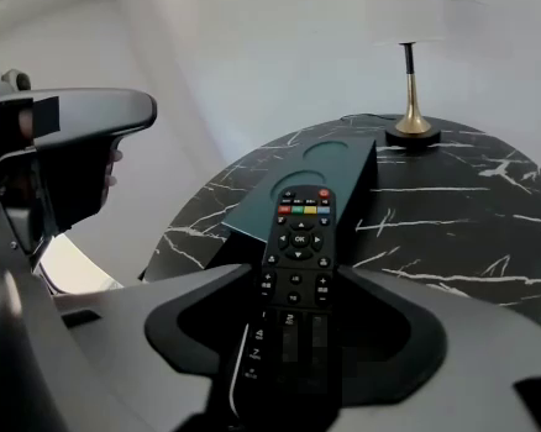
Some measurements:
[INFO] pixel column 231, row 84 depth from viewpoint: 68.1 cm.
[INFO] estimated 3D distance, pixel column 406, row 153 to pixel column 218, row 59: 80.7 cm.
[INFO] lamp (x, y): column 411, row 126
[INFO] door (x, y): Not in the image.
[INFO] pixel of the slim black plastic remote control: column 298, row 233
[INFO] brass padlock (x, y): Brass padlock not found.
